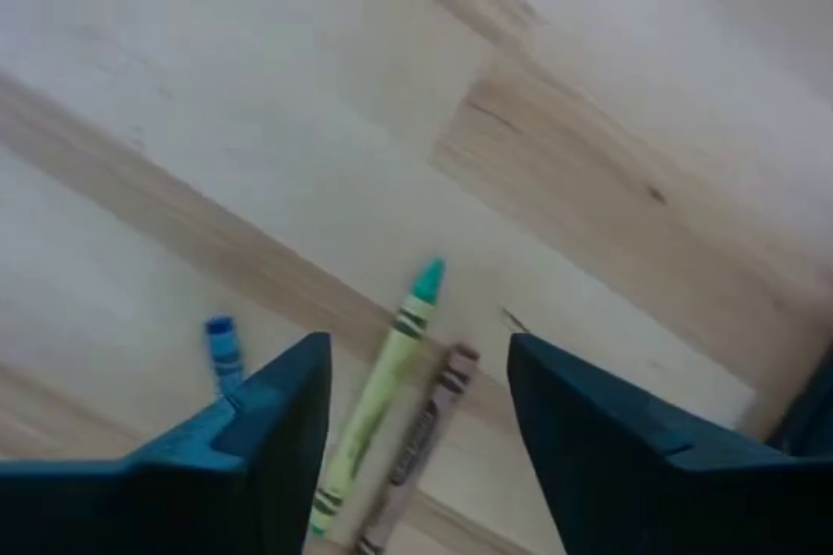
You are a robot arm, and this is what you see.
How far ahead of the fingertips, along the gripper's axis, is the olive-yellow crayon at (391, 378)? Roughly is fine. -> 4 cm
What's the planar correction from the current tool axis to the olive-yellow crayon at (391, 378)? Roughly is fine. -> left 1 cm, then down 3 cm
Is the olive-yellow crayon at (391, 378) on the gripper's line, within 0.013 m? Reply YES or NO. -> NO
